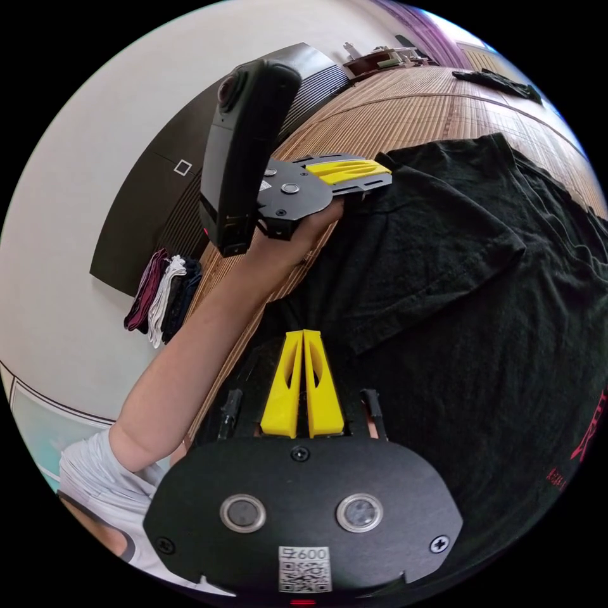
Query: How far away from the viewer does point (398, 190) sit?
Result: I'd say 0.238 meters.
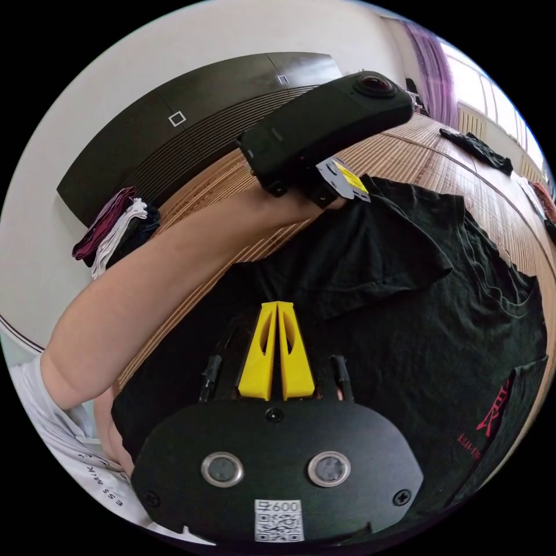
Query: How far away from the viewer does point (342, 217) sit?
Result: I'd say 0.322 meters.
